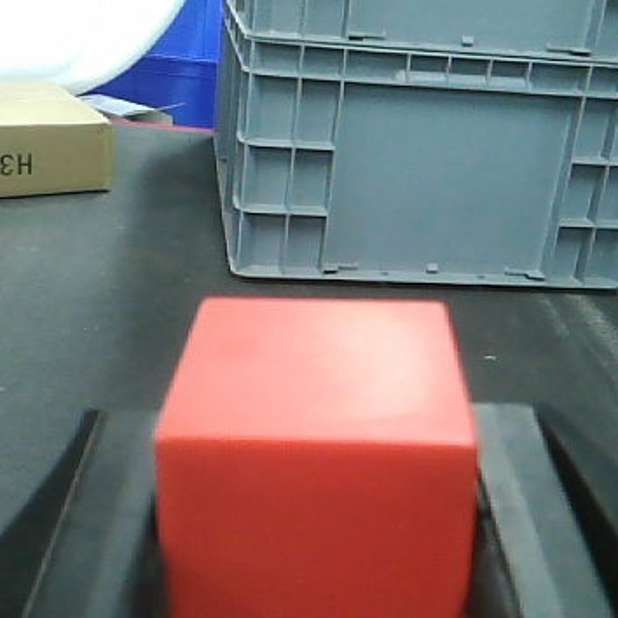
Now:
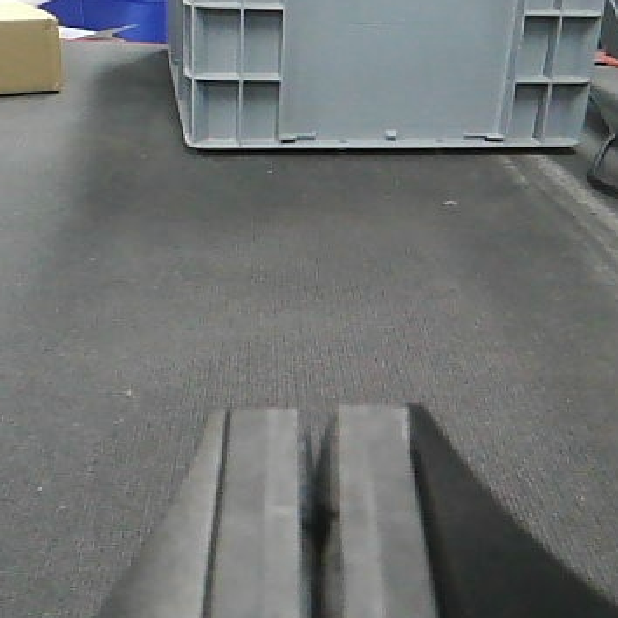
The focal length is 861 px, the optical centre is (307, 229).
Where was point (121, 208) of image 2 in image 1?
[165, 349]
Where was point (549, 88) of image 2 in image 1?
[592, 232]
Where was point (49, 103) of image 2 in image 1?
[98, 205]
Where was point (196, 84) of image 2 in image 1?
[244, 216]
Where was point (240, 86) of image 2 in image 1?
[286, 219]
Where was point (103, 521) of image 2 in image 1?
out of view
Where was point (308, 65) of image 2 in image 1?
[354, 201]
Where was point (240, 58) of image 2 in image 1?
[288, 193]
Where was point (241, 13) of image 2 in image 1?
[292, 152]
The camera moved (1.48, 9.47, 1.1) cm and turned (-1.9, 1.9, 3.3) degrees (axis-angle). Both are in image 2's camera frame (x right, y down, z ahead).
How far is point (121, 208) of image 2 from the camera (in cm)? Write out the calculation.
In image 1: (165, 349)
Lens distortion: small
Without the rotation = (165, 349) rotated by (1.9, -1.9, -3.3) degrees = (143, 329)
Shift in y = 329 − 208 = 121 px
Pixels from centre = 329 − 229 = 100 px
Depth = (focal length × move down − pixels from centre × move ahead) ÷ shift = (861 × 9.47 − 100 × 1.1) ÷ 121 = (8153.67 − 110) ÷ 121 = 8043.67 ÷ 121 = 66.5 cm
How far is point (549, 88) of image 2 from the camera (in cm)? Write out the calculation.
In image 1: (592, 232)
Lens distortion: small
Without the rotation = (592, 232) rotated by (1.9, -1.9, -3.3) degrees = (560, 188)
Shift in y = 188 − 88 = 100 px
Pixels from centre = 188 − 229 = -41 px
Depth = (focal length × move down − pixels from centre × move ahead) ÷ shift = (861 × 9.47 − (-41) × 1.1) ÷ 100 = (8153.67 − (-45.1)) ÷ 100 = 8198.77 ÷ 100 = 82.0 cm
